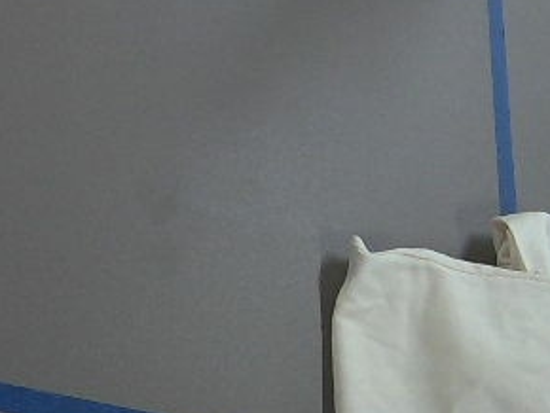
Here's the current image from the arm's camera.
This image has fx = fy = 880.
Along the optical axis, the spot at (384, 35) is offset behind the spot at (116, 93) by 8.7 centimetres.
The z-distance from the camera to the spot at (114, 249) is 34.0 centimetres.
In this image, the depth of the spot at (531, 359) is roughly 40.4 centimetres.
